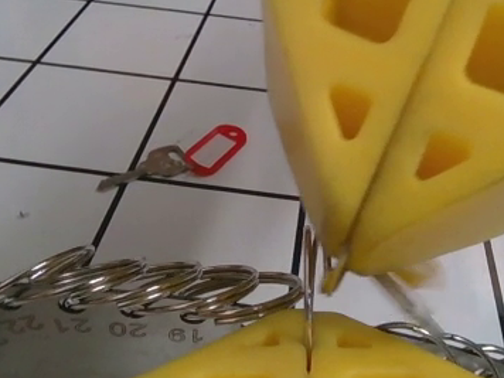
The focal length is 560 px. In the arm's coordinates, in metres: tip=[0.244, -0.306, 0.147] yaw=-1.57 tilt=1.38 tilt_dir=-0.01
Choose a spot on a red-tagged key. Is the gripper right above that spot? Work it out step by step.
Red-tagged key: at (189, 156)
Going straight down, the gripper lands at: (310, 340)
Gap right in the image ≈ -0.061 m
Gap up in the image ≈ 0.202 m
Image right, in the arm's axes = (cos(yaw), sin(yaw)) = (cos(-1.57), sin(-1.57)) = (0.001, -1.000)
Image up, in the arm's axes = (-sin(yaw), cos(yaw)) = (1.000, 0.001)
Move = gap right × image right + gap up × image up = -0.061 × (0.001, -1.000) + 0.202 × (1.000, 0.001) = (0.202, 0.061) m
Goal = tip + move = (0.244, -0.306) + (0.202, 0.061) = (0.446, -0.245) m
Length of the move = √(0.202² + 0.061²) = 0.211 m
Lined up (within 0.02 m)? 0.211 ≥ 0.02, so no
